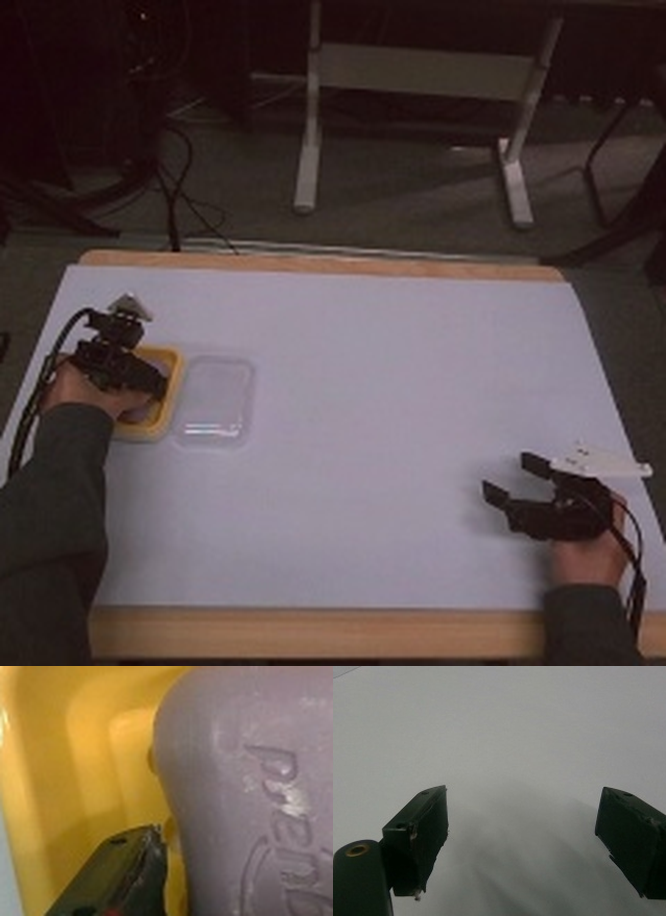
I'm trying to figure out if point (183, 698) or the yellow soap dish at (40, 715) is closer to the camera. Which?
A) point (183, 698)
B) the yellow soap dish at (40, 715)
A) point (183, 698)
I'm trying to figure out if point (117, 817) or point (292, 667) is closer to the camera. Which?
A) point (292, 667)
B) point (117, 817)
A) point (292, 667)
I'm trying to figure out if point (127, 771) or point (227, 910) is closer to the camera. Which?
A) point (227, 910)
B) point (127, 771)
A) point (227, 910)
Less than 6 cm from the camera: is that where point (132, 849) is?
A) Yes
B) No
B) No
